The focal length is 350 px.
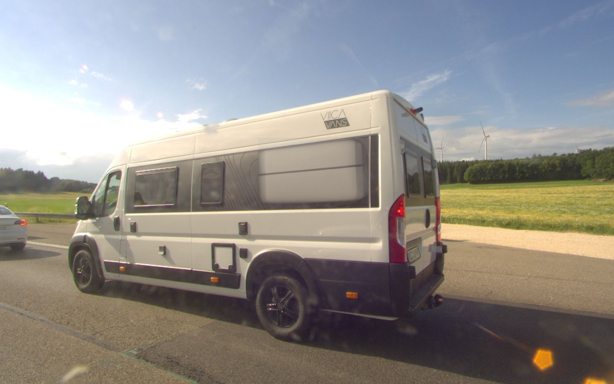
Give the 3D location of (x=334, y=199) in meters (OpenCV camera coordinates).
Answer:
(0.27, 0.08, 3.47)

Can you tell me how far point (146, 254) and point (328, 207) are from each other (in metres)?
2.96

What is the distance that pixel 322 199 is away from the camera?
350 centimetres

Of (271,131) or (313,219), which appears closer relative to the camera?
(313,219)

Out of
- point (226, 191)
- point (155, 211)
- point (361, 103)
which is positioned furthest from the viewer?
point (155, 211)

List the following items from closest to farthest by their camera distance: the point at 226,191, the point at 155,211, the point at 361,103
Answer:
the point at 361,103 → the point at 226,191 → the point at 155,211

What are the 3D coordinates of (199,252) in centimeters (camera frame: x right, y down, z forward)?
(-136, 74, 434)

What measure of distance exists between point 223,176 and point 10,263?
7761 millimetres

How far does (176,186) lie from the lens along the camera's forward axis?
469 centimetres

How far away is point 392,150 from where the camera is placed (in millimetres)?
3239

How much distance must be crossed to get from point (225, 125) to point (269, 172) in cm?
95

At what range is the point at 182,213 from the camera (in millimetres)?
4535

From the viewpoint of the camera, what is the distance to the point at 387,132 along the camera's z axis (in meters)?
3.26

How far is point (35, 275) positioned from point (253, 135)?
20.4 ft

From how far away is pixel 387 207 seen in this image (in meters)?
3.20

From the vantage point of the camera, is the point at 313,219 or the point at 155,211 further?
the point at 155,211

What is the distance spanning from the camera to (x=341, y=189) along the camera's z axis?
3.43 metres

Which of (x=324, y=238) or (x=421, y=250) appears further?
(x=421, y=250)

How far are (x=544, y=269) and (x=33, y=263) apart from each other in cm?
1197

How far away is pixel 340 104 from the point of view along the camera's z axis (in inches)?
141

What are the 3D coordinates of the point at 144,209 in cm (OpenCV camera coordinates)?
(-237, 24, 496)

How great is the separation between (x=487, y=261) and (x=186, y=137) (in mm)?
7932

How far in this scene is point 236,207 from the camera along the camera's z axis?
13.2 ft
